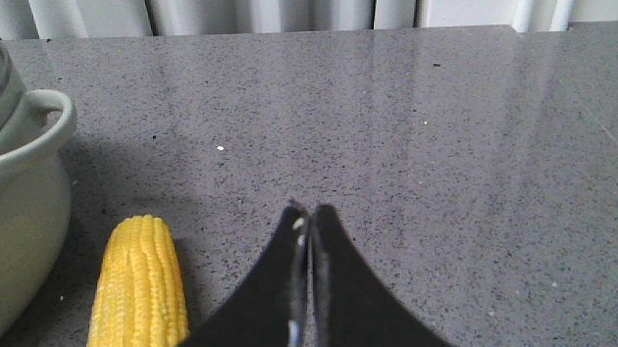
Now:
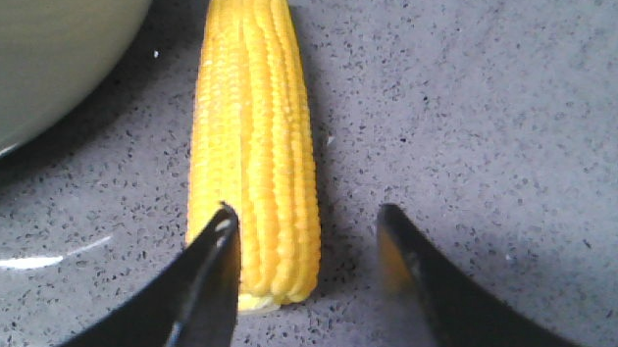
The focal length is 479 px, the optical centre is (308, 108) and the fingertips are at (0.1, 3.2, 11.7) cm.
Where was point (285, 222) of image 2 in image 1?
out of view
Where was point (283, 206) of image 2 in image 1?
out of view
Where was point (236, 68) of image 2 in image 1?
[123, 285]
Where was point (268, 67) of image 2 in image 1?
[149, 281]
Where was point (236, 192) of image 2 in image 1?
out of view
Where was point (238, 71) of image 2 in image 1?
[124, 287]
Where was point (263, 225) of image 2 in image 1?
out of view
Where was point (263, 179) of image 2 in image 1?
out of view
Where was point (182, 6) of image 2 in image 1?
[87, 255]
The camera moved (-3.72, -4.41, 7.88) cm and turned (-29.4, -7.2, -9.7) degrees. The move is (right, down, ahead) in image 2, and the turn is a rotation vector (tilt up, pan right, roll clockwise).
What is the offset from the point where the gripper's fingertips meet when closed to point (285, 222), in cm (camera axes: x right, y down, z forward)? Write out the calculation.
Same point in image 1: out of view, so can't triangulate
Depth ~ 17.1 cm
Right of the camera = (x - centre x) * depth / focal length = (285 - 308) * 17.1 / 479 = -0.8 cm
Down from the camera = (y - centre y) * depth / focal length = (222 - 108) * 17.1 / 479 = 4.1 cm
From the fingertips = (right, down, depth) - fingertips = (-0.8, 4.1, 17.1) - (0.1, 3.2, 11.7) = (-0.9, 0.9, 5.4) cm
Between the fingers? no
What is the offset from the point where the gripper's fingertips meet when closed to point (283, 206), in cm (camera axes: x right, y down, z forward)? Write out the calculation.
Same point in image 1: out of view, so can't triangulate
Depth ~ 17.3 cm
Right of the camera = (x - centre x) * depth / focal length = (283 - 308) * 17.3 / 479 = -0.9 cm
Down from the camera = (y - centre y) * depth / focal length = (206 - 108) * 17.3 / 479 = 3.5 cm
From the fingertips = (right, down, depth) - fingertips = (-0.9, 3.5, 17.3) - (0.1, 3.2, 11.7) = (-1.0, 0.3, 5.6) cm
Between the fingers? no
